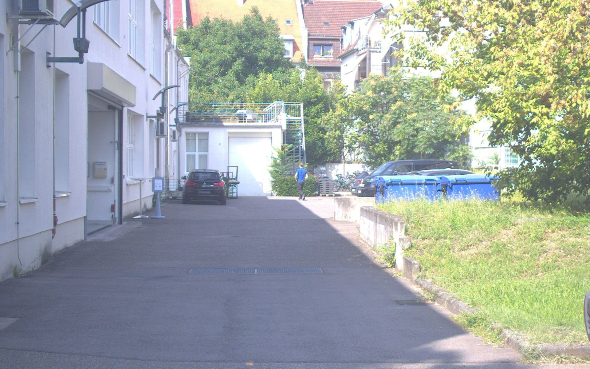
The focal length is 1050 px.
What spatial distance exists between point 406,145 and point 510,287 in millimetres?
52656

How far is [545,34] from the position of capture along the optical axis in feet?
54.2

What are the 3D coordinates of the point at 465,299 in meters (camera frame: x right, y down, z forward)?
(1.98, 1.36, 12.09)

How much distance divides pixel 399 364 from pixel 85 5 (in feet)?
46.4

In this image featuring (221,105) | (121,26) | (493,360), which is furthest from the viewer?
(221,105)

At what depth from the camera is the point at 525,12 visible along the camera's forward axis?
18086 millimetres

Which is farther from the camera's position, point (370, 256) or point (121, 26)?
point (121, 26)

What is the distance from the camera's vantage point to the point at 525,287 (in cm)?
1227

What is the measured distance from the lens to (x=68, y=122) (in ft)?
66.2

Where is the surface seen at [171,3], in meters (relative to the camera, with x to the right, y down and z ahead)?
(-4.74, -6.88, 41.12)

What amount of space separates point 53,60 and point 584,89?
875 centimetres

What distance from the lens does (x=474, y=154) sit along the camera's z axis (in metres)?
62.0

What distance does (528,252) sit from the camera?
584 inches

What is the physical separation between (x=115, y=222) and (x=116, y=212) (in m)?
0.27

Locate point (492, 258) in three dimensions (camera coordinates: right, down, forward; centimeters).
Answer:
(281, 108, 1483)

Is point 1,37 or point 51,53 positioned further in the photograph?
point 51,53

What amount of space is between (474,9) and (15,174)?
27.0 feet

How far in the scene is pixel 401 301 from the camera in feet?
43.3

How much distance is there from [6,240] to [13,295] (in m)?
1.68

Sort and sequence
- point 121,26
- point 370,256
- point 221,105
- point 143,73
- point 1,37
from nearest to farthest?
point 1,37 → point 370,256 → point 121,26 → point 143,73 → point 221,105

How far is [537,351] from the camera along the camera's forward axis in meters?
8.67

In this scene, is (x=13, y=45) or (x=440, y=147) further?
(x=440, y=147)

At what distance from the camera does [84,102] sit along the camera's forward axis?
827 inches
